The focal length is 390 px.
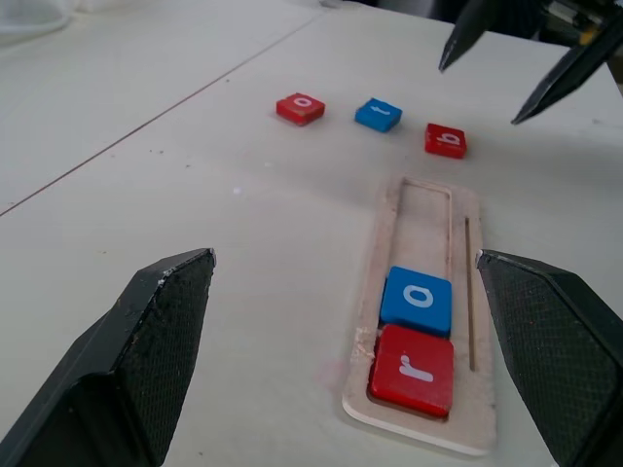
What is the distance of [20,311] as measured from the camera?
15.2 centimetres

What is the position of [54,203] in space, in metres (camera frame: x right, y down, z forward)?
(-0.139, -0.019, 0.202)

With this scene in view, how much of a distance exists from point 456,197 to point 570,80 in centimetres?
9.0

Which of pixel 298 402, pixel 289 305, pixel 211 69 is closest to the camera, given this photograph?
pixel 298 402

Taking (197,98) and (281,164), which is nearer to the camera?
(281,164)

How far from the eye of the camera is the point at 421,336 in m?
0.163

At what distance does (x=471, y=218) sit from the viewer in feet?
0.756

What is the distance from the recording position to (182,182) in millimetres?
227

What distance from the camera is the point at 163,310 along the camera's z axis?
0.070 meters

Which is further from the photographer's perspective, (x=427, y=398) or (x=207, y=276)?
(x=427, y=398)

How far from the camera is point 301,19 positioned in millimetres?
494

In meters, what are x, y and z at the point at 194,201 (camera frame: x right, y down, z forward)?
(-0.068, -0.021, 0.216)

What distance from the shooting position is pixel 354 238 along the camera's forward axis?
0.209 metres

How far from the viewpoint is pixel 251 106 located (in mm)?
305

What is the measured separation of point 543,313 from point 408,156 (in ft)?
0.738

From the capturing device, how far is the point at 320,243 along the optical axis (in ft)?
0.662

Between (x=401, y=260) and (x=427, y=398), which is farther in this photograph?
(x=401, y=260)

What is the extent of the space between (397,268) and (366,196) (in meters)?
0.065

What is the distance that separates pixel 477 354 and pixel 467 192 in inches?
4.78

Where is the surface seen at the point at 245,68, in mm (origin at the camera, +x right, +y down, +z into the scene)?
(-65, -161, 358)

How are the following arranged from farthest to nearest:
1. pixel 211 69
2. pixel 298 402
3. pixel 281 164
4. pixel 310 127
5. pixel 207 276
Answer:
pixel 211 69 > pixel 310 127 > pixel 281 164 > pixel 298 402 > pixel 207 276

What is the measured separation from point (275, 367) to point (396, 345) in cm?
5.0

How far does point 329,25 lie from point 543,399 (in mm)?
516
